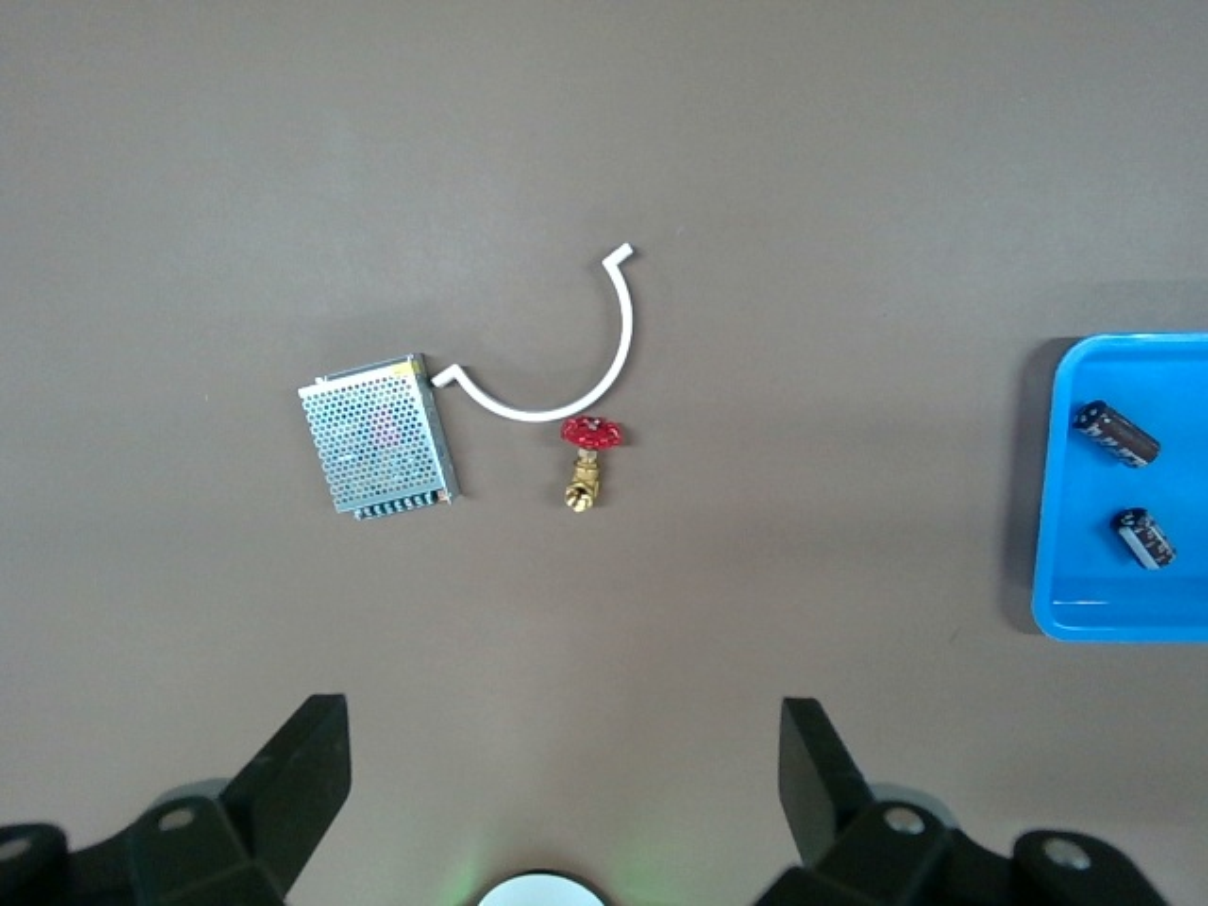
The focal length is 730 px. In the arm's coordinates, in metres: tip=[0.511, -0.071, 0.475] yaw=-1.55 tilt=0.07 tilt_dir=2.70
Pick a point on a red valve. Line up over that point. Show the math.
Red valve: pixel (589, 433)
Where the gripper would land: (615, 449)
Gap right in the image ≈ -0.020 m
Gap up in the image ≈ 0.019 m
Image right, in the arm's axes = (cos(yaw), sin(yaw)) = (cos(-1.55), sin(-1.55)) = (0.021, -1.000)
Image up, in the arm's axes = (-sin(yaw), cos(yaw)) = (1.000, 0.021)
Move = gap right * image right + gap up * image up = -0.020 * (0.021, -1.000) + 0.019 * (1.000, 0.021) = (0.019, 0.020) m
Goal = tip + move = (0.511, -0.071) + (0.019, 0.020) = (0.530, -0.051) m
Distance to move = sqrt(0.019^2 + 0.020^2) = 0.028 m
Lined up before the move (within 0.02 m)? 0.028 >= 0.02, so no
